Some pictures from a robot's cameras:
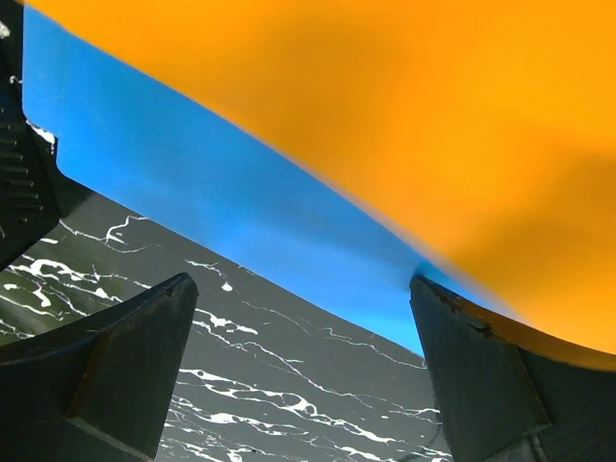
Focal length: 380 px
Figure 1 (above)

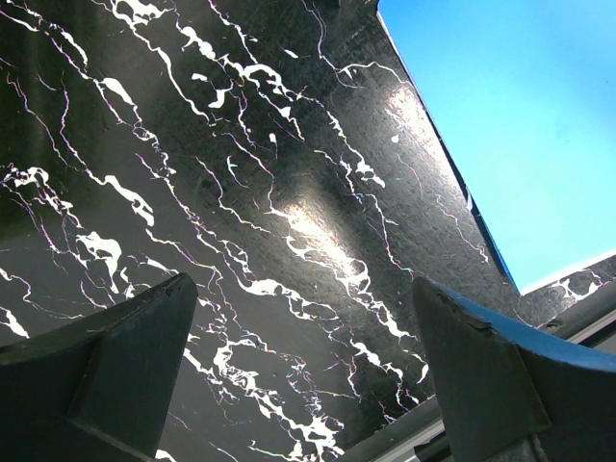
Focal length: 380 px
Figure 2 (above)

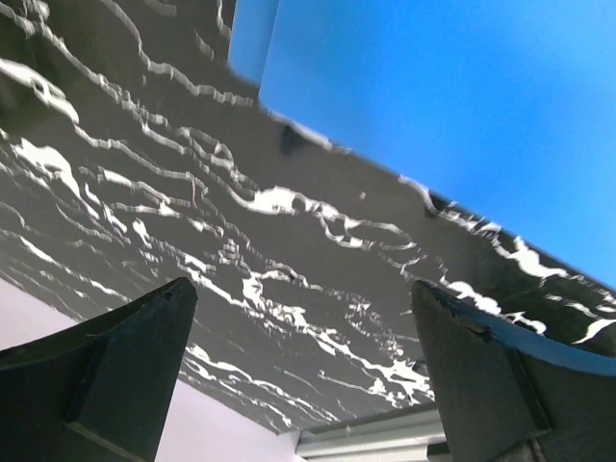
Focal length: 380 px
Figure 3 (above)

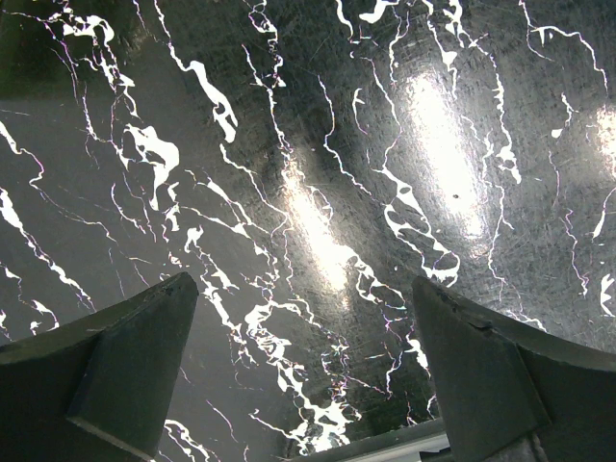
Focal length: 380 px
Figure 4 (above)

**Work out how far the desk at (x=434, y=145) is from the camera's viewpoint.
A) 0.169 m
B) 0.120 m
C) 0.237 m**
C) 0.237 m

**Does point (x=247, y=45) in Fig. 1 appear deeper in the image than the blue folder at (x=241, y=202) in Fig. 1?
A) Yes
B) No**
B) No

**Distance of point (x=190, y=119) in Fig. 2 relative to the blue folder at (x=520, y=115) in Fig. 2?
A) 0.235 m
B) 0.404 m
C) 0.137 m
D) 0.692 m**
A) 0.235 m

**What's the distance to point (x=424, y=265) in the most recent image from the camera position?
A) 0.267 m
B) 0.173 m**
A) 0.267 m

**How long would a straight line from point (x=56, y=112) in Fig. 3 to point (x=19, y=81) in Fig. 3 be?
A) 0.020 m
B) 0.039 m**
A) 0.020 m

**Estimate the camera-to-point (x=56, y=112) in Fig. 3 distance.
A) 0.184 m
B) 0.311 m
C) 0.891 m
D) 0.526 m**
A) 0.184 m

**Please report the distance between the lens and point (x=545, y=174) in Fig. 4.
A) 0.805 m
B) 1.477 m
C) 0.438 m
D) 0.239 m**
D) 0.239 m

